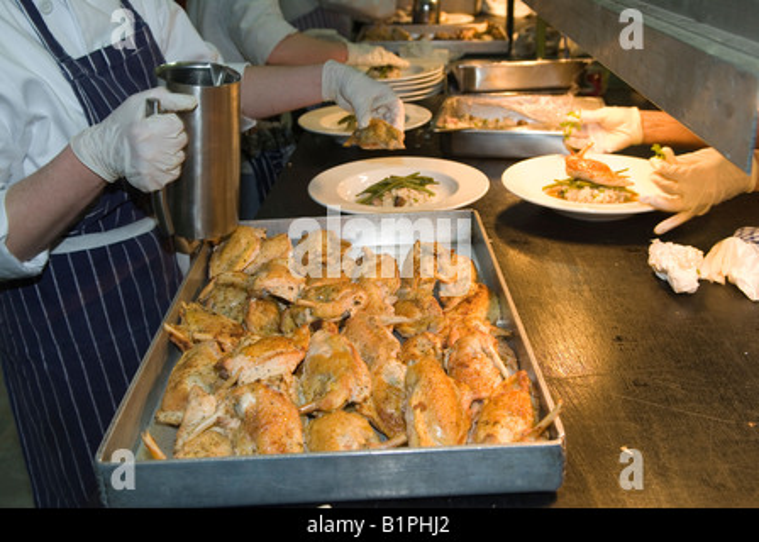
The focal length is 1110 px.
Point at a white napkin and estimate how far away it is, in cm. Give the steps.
Pixel: (676, 265)
Edges: (651, 243), (697, 283)
Span in the image = sqrt((697 - 651)^2 + (283 - 243)^2) = 61 px
Actual span ≈ 7.7 cm
Depth = focal length * actual span / span in the image = 1110 * 7.7 / 61 = 140.1 cm
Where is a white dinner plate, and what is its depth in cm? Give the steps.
Pixel: (382, 168)
Edges: (309, 185), (488, 182)
Span in the image = sqrt((488 - 309)^2 + (185 - 182)^2) = 179 px
Actual span ≈ 28.5 cm
Depth = focal length * actual span / span in the image = 1110 * 28.5 / 179 = 176.7 cm
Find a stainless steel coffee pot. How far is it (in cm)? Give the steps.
Pixel: (204, 154)
Edges: (190, 251), (209, 63)
Span in the image = sqrt((209 - 190)^2 + (251 - 63)^2) = 189 px
Actual span ≈ 22.9 cm
Depth = focal length * actual span / span in the image = 1110 * 22.9 / 189 = 134.5 cm
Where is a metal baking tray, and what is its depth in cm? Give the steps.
Pixel: (329, 464)
Edges: (95, 464), (536, 363)
Span in the image = sqrt((536 - 95)^2 + (464 - 363)^2) = 452 px
Actual span ≈ 42.8 cm
Depth = focal length * actual span / span in the image = 1110 * 42.8 / 452 = 105.1 cm
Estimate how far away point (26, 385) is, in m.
1.52
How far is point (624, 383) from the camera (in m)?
1.22
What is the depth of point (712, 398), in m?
1.19
